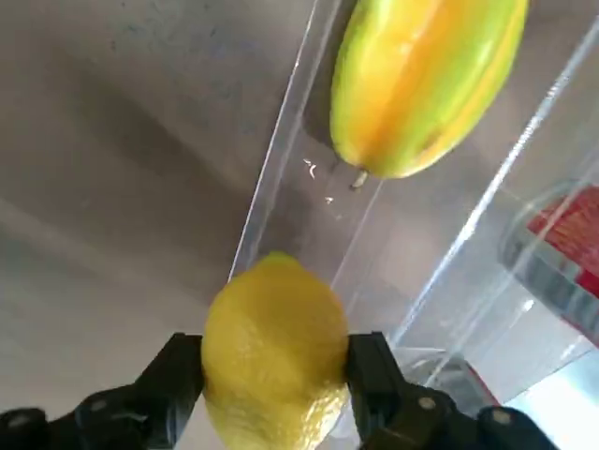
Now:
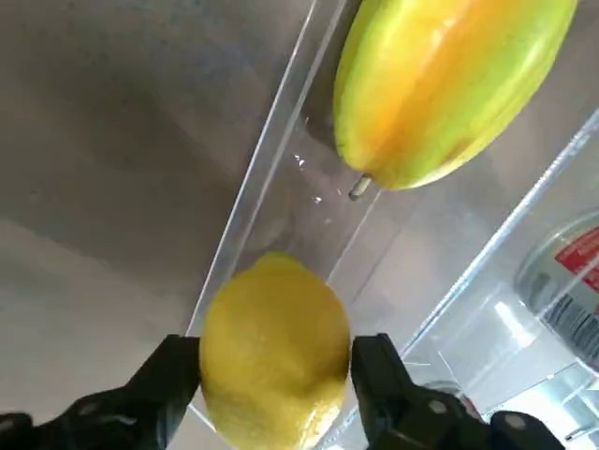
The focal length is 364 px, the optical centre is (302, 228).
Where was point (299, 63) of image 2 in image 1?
[298, 76]
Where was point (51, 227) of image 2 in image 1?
[97, 230]
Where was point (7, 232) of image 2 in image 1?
[61, 236]
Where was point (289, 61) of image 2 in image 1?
[292, 72]
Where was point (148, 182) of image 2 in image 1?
[176, 186]
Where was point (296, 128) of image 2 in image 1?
[299, 134]
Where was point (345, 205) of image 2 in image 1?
[349, 198]
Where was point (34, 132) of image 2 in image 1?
[82, 150]
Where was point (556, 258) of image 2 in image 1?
[528, 227]
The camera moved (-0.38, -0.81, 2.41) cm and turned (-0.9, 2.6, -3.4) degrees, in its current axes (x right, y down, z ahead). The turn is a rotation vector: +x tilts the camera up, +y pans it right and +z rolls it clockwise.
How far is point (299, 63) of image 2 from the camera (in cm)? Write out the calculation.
Match in image 1: (298, 76)
Lens distortion: small
Without the rotation = (298, 76) rotated by (0.9, -2.6, 3.4) degrees = (291, 69)
Shift in x = 291 - 299 = -8 px, too small to triangulate
Depth ≈ 15.0 cm
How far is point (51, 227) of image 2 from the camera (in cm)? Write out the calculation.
Match in image 1: (97, 230)
Lens distortion: small
Without the rotation = (97, 230) rotated by (0.9, -2.6, 3.4) degrees = (75, 211)
Shift in x = 75 - 51 = 24 px
Pixels from centre = 75 - 302 = -227 px
Depth = (focal length × move right - pixels from centre × move ahead) / shift = (364 × (-0.38) - (-227) × 2.41) / 24 = (-138.32 - (-547.07)) / 24 = 408.75 / 24 = 17.0 cm
